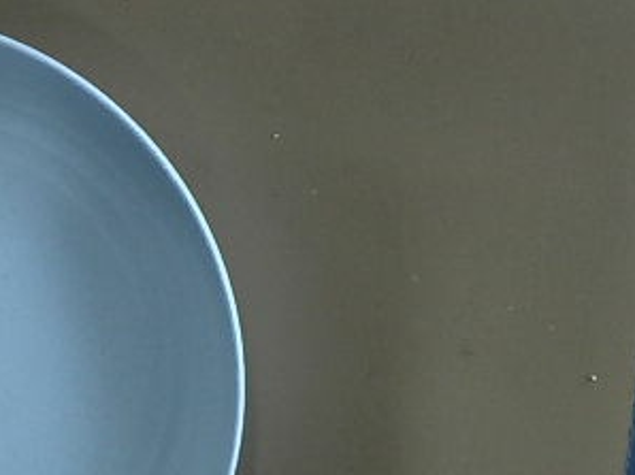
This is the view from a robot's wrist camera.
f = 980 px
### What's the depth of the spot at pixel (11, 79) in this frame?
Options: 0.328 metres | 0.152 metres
0.328 metres

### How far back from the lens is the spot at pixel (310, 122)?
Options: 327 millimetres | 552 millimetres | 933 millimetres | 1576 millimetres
327 millimetres

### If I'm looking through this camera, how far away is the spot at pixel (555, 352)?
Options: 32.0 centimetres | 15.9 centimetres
32.0 centimetres

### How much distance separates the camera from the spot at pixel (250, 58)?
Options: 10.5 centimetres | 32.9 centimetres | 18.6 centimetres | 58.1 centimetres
32.9 centimetres

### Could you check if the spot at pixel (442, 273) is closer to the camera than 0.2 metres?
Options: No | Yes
No

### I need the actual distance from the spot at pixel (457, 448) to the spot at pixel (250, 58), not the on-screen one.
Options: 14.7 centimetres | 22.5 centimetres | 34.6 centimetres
14.7 centimetres

